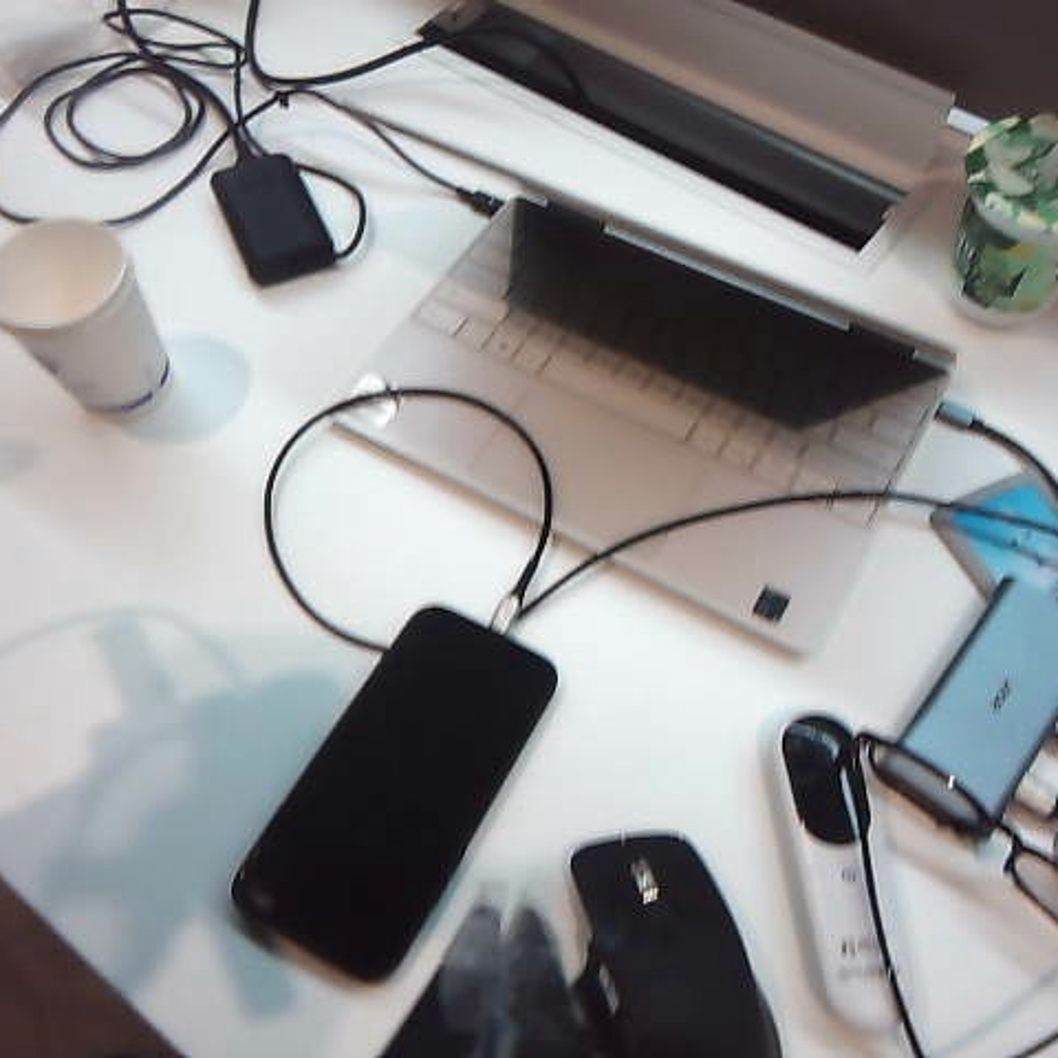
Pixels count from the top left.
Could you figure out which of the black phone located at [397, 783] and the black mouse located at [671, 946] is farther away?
the black phone
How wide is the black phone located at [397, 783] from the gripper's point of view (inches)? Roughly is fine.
around 3 inches
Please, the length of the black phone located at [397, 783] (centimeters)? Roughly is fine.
around 16 centimeters
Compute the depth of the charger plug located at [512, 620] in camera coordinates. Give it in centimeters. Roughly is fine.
around 50 centimeters
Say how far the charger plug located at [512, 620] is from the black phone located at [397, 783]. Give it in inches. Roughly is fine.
around 4 inches
